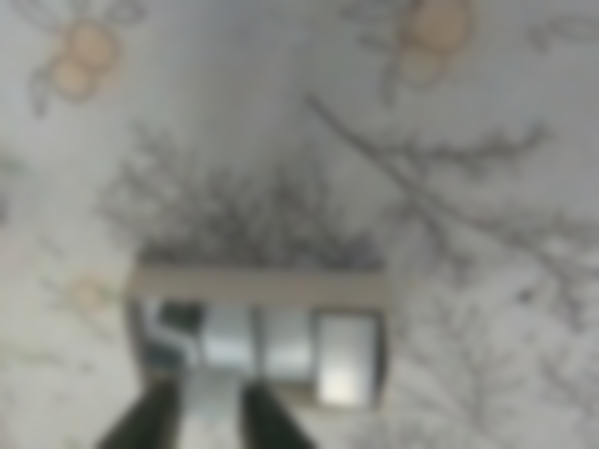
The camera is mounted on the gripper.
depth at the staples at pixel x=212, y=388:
0.151 m
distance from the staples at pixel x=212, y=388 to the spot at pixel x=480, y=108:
0.075 m
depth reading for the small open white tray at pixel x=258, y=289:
0.153 m
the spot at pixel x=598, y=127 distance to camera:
0.139 m
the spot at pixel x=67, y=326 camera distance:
0.172 m
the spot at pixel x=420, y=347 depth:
0.168 m
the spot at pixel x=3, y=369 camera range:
0.182 m
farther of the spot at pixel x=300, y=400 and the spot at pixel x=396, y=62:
The spot at pixel x=300, y=400
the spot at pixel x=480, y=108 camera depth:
0.138 m
